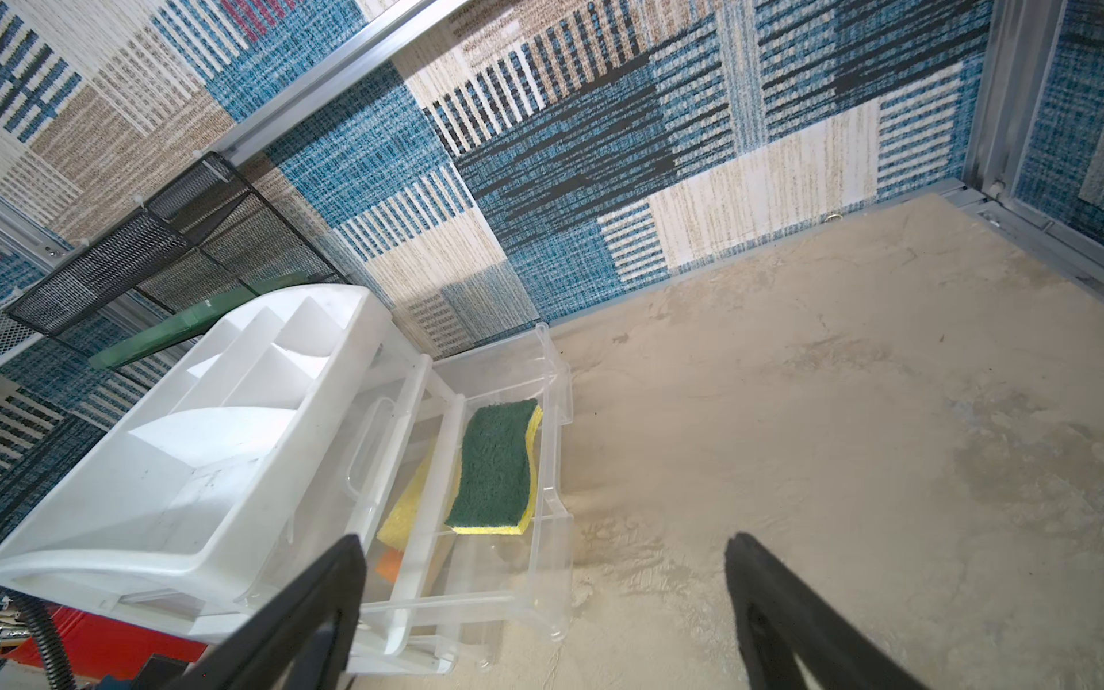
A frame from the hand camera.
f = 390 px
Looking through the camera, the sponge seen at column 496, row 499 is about 31.2 centimeters away.
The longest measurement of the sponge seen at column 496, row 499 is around 11.0 centimeters.
